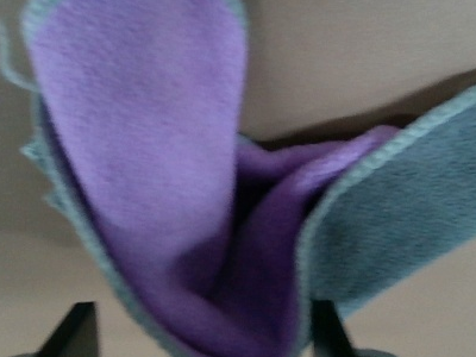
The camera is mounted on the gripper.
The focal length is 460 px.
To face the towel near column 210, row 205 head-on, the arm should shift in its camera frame up.
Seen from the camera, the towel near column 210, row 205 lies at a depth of 14.3cm.
